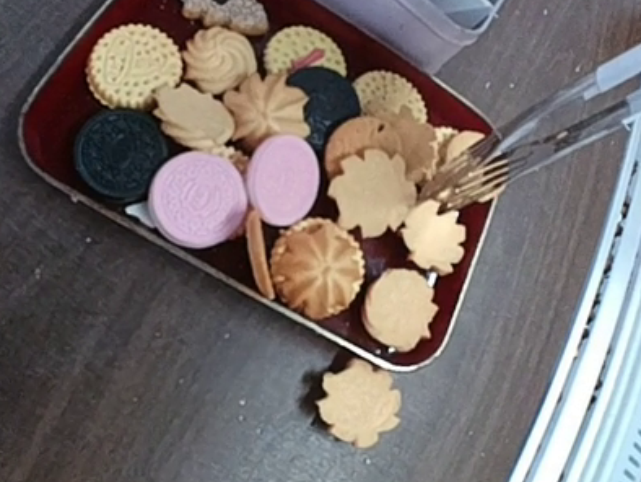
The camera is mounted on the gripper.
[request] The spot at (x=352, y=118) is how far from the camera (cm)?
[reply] Roughly 28.2 cm from the viewpoint.
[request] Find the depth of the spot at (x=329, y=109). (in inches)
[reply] I'd estimate 10.9 in.
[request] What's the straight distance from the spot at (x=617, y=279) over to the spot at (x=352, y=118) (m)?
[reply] Roughly 0.241 m.
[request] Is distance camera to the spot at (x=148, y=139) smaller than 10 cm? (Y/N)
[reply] N
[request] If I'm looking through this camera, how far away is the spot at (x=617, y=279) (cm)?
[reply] The depth is 36.9 cm.
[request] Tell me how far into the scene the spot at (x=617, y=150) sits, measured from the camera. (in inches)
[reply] 15.9 in.
